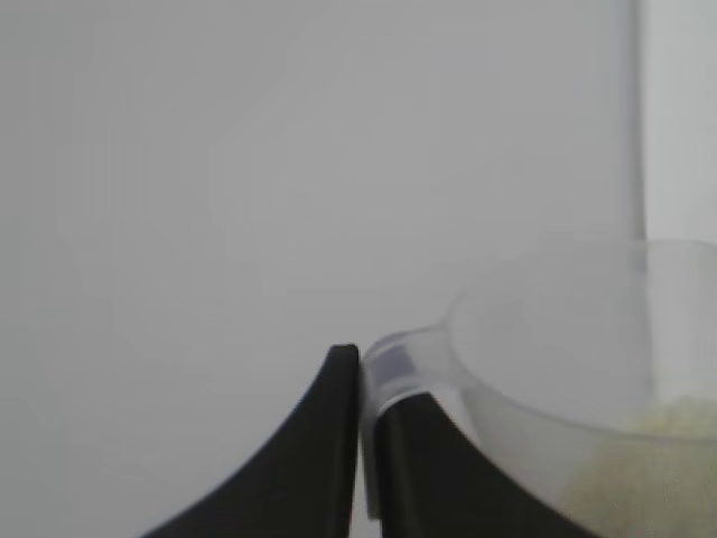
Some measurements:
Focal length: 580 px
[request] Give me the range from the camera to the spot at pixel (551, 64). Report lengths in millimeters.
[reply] 450 millimeters.
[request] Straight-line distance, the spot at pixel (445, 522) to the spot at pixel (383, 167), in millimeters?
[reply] Approximately 341 millimeters.
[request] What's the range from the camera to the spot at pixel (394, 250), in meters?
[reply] Approximately 0.381 meters.
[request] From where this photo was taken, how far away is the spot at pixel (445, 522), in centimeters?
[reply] Roughly 6.3 centimeters from the viewpoint.
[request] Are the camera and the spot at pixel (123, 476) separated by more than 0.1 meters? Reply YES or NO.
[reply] YES
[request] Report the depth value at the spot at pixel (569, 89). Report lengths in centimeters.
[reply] About 44.9 centimeters from the camera.
